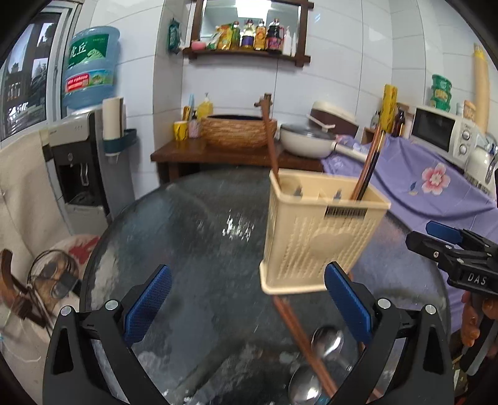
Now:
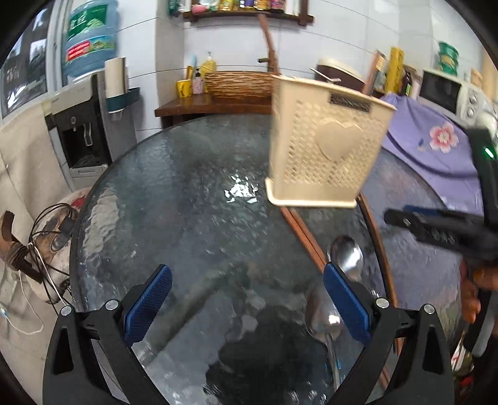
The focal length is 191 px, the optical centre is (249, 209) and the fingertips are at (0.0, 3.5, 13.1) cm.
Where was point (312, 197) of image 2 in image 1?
[303, 284]
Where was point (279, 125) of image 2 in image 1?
[276, 231]
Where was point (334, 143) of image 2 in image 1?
[326, 246]
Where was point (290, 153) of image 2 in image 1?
[285, 256]
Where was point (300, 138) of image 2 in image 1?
[295, 244]
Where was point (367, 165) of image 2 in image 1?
[356, 254]
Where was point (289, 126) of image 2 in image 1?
[285, 236]
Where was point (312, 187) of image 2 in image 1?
[303, 277]
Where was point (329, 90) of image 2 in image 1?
[325, 207]
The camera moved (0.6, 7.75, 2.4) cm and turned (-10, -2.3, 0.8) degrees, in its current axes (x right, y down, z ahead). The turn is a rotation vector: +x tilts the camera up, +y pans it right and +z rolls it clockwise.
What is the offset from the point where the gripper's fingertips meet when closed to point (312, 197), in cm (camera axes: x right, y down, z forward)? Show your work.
In image 1: (303, 284)
Lens distortion: too large to triangulate
Depth by eye ≈ 24.3 cm
Right of the camera ≈ 8.4 cm
Down from the camera ≈ -1.6 cm
From the fingertips = (right, down, depth) − fingertips = (8.4, -1.6, 24.3) − (0.0, 3.5, 13.1) = (8.4, -5.1, 11.2) cm
Between the fingers? no
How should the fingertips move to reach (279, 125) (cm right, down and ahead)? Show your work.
In image 1: (276, 231)
Lens distortion: too large to triangulate
Depth by eye ≈ 18.0 cm
Right of the camera ≈ 3.2 cm
Down from the camera ≈ -8.6 cm
From the fingertips = (right, down, depth) − fingertips = (3.2, -8.6, 18.0) − (0.0, 3.5, 13.1) = (3.2, -12.1, 4.9) cm
Between the fingers? no
